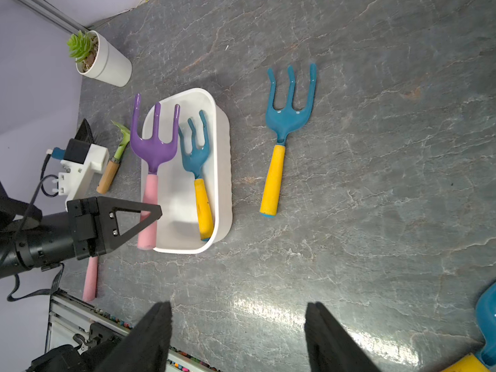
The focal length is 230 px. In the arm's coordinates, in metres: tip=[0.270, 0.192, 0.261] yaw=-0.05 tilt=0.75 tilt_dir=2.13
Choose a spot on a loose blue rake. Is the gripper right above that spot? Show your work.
Loose blue rake: at (287, 113)
Spot straight below the gripper: (321, 250)
Gap right in the picture ≈ -0.042 m
Gap up in the picture ≈ 0.189 m
Picture right, in the arm's axes = (cos(yaw), sin(yaw)) = (cos(-0.05), sin(-0.05)) = (0.999, -0.050)
Picture up, in the arm's axes = (-sin(yaw), cos(yaw)) = (0.050, 0.999)
Move = gap right × picture right + gap up × picture up = -0.042 × (0.999, -0.050) + 0.189 × (0.050, 0.999) = (-0.033, 0.191) m
Target = tip + move = (0.270, 0.192) + (-0.033, 0.191) = (0.237, 0.383) m
Length of the move = √((-0.033)² + 0.191²) = 0.194 m
Lined up (within 0.02 m)? 0.194 ≥ 0.02, so no
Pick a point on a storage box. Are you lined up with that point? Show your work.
Storage box: at (226, 187)
Spot straight below the gripper: (321, 250)
Gap right in the picture ≈ -0.133 m
Gap up in the picture ≈ 0.084 m
Picture right, in the arm's axes = (cos(yaw), sin(yaw)) = (cos(-0.05), sin(-0.05)) = (0.999, -0.050)
Picture up, in the arm's axes = (-sin(yaw), cos(yaw)) = (0.050, 0.999)
Move = gap right × picture right + gap up × picture up = -0.133 × (0.999, -0.050) + 0.084 × (0.050, 0.999) = (-0.129, 0.091) m
Target = tip + move = (0.270, 0.192) + (-0.129, 0.091) = (0.141, 0.283) m
Length of the move = √((-0.129)² + 0.091²) = 0.158 m
Lined up (within 0.02 m)? 0.158 ≥ 0.02, so no
